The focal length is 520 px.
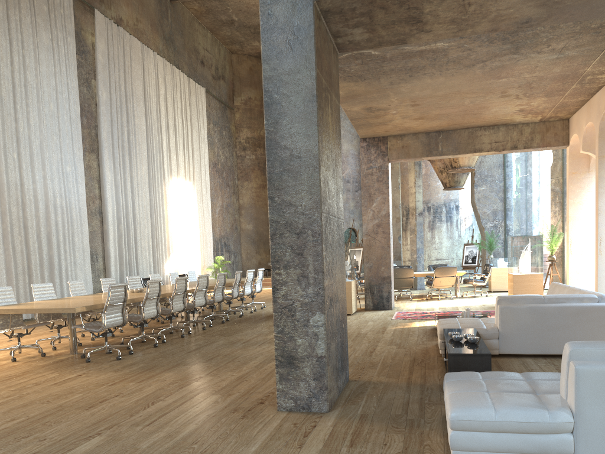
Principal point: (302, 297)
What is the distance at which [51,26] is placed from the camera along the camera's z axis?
13265 millimetres

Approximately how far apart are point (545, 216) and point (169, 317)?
25.4 metres

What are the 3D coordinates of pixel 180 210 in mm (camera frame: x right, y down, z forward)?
(-4689, -3323, 19955)

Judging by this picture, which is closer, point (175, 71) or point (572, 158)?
point (572, 158)

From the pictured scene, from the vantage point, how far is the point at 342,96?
845cm

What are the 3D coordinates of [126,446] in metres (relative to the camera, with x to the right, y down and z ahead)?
(-1.25, 1.05, 3.68)

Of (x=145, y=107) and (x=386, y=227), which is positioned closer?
(x=386, y=227)

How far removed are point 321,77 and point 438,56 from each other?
3399mm

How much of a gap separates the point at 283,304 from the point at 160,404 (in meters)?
1.53

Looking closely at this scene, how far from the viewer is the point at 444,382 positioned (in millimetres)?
3802

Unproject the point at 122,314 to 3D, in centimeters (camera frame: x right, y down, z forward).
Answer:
(-254, 25, 731)

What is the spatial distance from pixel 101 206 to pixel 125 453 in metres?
13.3

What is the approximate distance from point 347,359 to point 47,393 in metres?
3.06

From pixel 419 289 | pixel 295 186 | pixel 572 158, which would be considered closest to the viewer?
pixel 295 186

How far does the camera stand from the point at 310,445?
11.6 feet

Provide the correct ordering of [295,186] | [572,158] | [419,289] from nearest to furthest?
[295,186] → [572,158] → [419,289]

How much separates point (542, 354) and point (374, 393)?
2639 millimetres

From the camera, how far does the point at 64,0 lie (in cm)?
1376

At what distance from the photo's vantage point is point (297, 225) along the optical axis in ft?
13.8

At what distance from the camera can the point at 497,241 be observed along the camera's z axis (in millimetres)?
16618

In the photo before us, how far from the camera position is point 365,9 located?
4.20m

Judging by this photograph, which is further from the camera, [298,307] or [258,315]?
[258,315]

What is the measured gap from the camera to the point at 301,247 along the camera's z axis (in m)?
4.21
